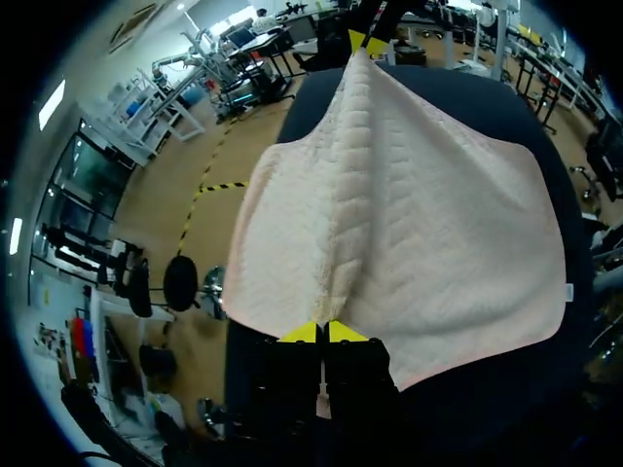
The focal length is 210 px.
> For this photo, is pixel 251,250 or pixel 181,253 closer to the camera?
pixel 251,250
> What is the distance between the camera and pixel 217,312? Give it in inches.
about 42.5 inches
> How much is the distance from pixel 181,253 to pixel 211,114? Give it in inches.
about 77.2 inches
